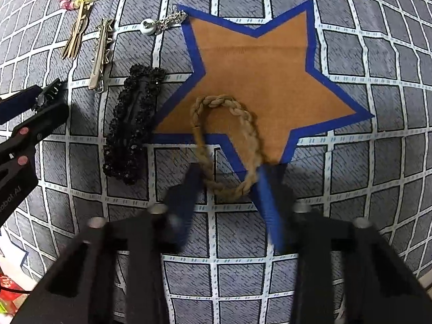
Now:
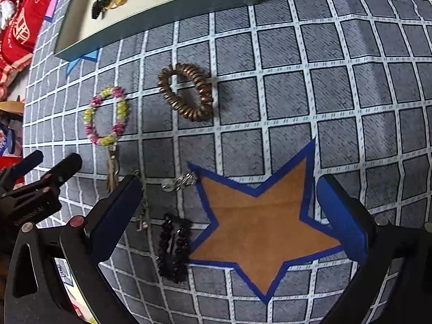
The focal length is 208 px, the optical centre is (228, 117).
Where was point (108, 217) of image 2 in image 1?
on the gripper
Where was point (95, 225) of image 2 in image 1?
on the gripper
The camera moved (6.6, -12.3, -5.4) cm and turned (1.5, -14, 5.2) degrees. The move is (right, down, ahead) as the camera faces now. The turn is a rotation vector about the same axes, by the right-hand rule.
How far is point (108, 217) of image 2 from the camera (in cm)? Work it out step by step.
Same point in image 1: it moves with the camera, so can't triangulate
Depth ≈ 7.0 cm
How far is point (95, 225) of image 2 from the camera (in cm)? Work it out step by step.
Same point in image 1: it moves with the camera, so can't triangulate
Depth ≈ 6.2 cm
